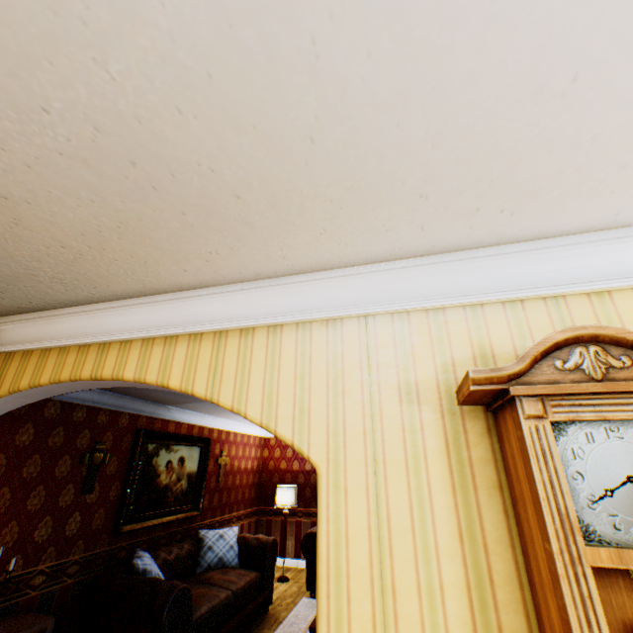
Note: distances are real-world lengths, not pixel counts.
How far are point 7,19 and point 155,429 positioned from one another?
567 cm

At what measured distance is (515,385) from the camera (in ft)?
3.21

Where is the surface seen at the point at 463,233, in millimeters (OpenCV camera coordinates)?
(616, -346, 1327)

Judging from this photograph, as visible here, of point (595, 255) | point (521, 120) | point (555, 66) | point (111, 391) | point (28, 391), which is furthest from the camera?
point (111, 391)

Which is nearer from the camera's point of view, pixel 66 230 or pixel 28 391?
pixel 66 230

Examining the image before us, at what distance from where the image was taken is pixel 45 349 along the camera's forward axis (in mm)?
2088

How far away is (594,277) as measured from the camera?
1.31 meters

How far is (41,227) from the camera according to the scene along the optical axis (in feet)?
4.33

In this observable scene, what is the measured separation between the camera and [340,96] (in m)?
0.83

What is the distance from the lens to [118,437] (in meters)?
4.63

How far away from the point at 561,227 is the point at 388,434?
1103mm

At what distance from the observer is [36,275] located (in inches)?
65.4

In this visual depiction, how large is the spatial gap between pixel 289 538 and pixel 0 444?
271 inches

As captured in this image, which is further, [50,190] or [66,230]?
[66,230]

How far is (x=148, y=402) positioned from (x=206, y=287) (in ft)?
13.8

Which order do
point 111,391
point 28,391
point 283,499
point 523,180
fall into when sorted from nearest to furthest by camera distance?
point 523,180 → point 28,391 → point 111,391 → point 283,499

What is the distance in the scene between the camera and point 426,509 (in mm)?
1182

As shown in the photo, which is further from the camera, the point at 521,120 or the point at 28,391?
the point at 28,391

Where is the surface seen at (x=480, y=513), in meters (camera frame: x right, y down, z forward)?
(0.59, 0.71, 1.13)

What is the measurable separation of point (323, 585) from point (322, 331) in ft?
3.32

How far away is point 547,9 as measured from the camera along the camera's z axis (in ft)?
2.20

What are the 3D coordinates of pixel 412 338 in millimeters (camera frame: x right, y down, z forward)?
(445, 103, 1459)

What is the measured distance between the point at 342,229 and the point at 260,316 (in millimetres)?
658
